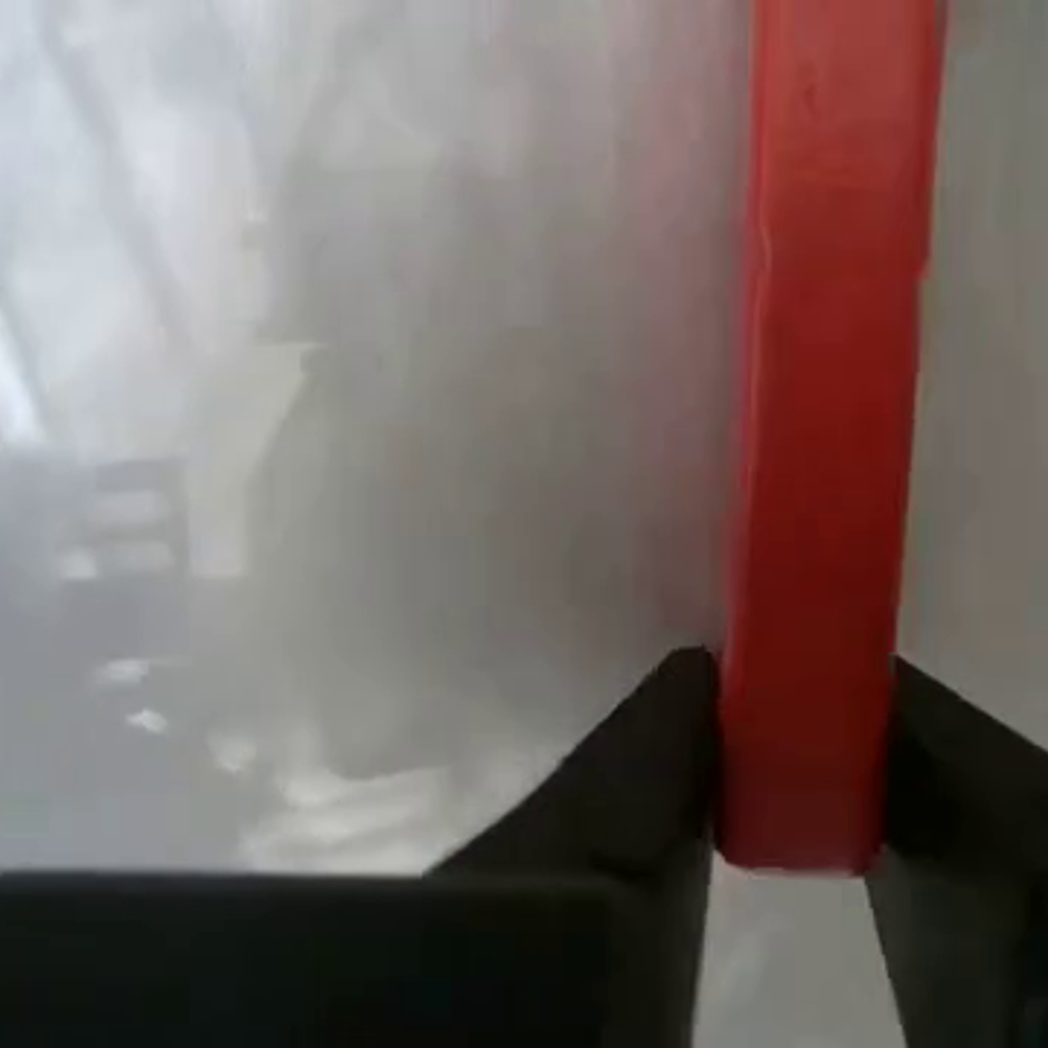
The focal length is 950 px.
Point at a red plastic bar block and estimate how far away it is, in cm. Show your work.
Location: (845, 53)
Edge pixels: (743, 429), (908, 437)
Apparent span = sqrt((908 - 743)^2 + (437 - 429)^2) = 165 px
Actual span ≈ 1.4 cm
Distance from the camera = focal length * actual span / apparent span = 950 * 1.4 / 165 = 8.1 cm
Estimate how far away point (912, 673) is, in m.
0.094
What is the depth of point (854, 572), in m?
0.080
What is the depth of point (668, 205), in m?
0.103
